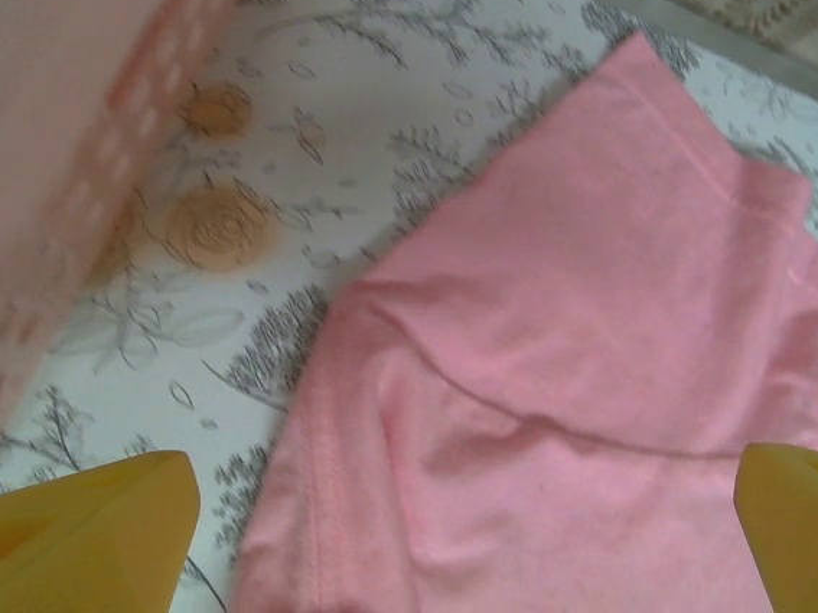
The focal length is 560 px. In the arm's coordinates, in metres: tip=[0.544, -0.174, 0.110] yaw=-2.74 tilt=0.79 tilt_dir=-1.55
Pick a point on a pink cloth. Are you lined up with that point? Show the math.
Pink cloth: pixel (531, 400)
Where the gripper would land if lowered straight down: (368, 450)
Offset right in the picture ≈ 0.056 m
Offset up in the picture ≈ 0.015 m
Picture right, in the arm's axes = (cos(yaw), sin(yaw)) = (cos(-2.74), sin(-2.74)) = (-0.920, -0.391)
Picture up, in the arm's axes = (-sin(yaw), cos(yaw)) = (0.391, -0.920)
Move = offset right · picture right + offset up · picture up = 0.056 · (-0.920, -0.391) + 0.015 · (0.391, -0.920) = (-0.046, -0.036) m
New position = tip + move = (0.544, -0.174) + (-0.046, -0.036) = (0.498, -0.210) m
Distance to move = √((-0.046)² + (-0.036)²) = 0.058 m
Lined up (within 0.02 m)? 0.058 ≥ 0.02, so no
